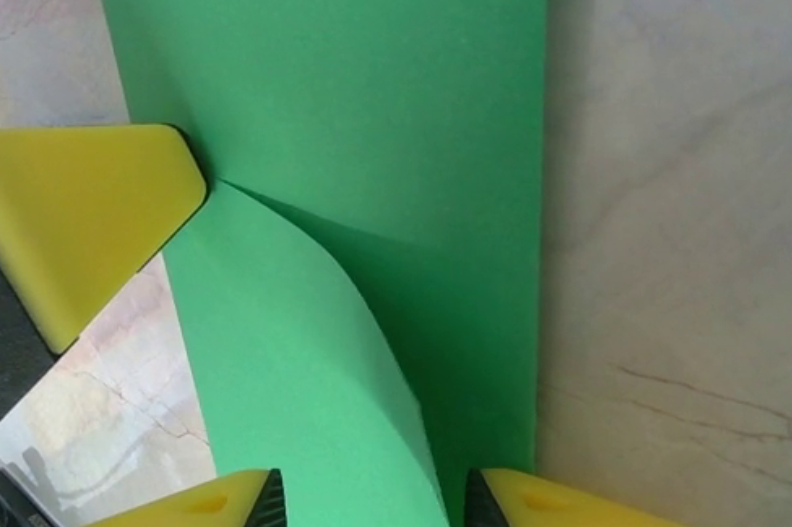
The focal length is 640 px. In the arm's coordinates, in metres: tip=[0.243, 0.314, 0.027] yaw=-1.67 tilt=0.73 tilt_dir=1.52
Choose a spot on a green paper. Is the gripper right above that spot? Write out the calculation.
Green paper: at (318, 399)
Going straight down, the gripper lands at: (438, 442)
Gap right in the image ≈ -0.026 m
Gap up in the image ≈ -0.007 m (measured in the arm's xy plane; from this camera angle, the point appears above the landing spot)
Image right, in the arm's axes = (cos(yaw), sin(yaw)) = (cos(-1.67), sin(-1.67)) = (-0.099, -0.995)
Image up, in the arm's axes = (-sin(yaw), cos(yaw)) = (0.995, -0.099)
Move = gap right · image right + gap up · image up = -0.026 · (-0.099, -0.995) + (-0.007) · (0.995, -0.099) = (-0.004, 0.027) m
Goal = tip + move = (0.243, 0.314) + (-0.004, 0.027) = (0.239, 0.341) m
Length of the move = √((-0.004)² + 0.027²) = 0.027 m
Lined up (within 0.02 m)? 0.027 ≥ 0.02, so no
